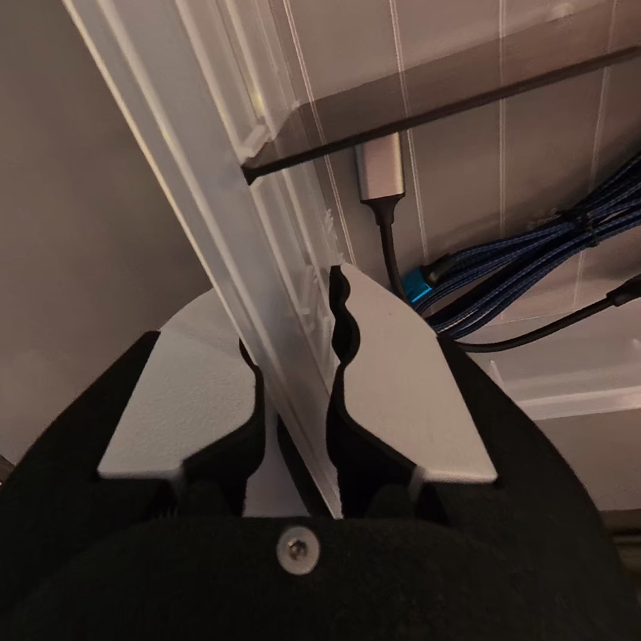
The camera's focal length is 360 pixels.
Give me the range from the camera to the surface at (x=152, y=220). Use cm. 17.1
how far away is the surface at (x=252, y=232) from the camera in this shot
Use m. 0.087
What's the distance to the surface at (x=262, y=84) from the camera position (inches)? 4.1
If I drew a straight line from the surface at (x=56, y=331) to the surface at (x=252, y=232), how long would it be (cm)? 20.0
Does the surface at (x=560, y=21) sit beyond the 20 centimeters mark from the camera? no
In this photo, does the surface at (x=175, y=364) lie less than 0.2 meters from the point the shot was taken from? yes
